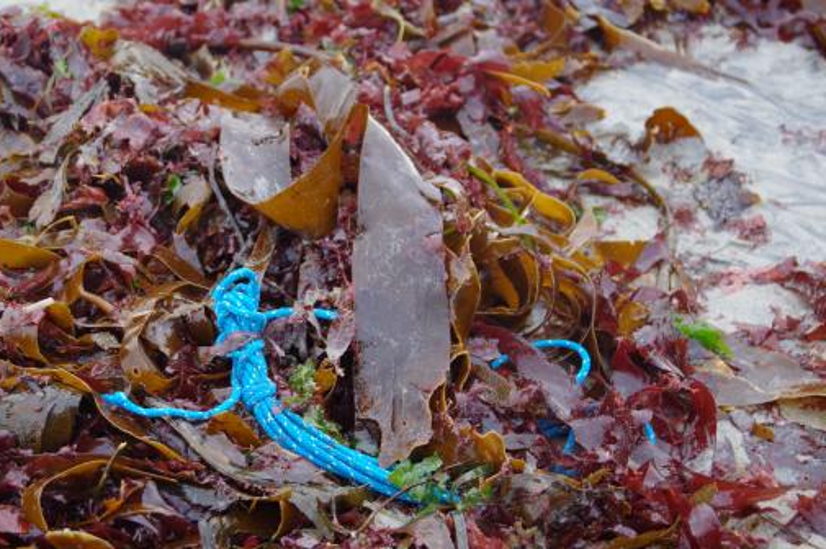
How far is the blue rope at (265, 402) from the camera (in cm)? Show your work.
Endpoints: (104, 398), (420, 500)
Actual size ≈ 22.6 cm
Apparent size = √((420 - 104)² + (500 - 398)²) = 332 px
Focal length ≈ 2260 px
Distance = focal length · actual size / apparent size = 2260 · 22.6 / 332 = 153.8 cm
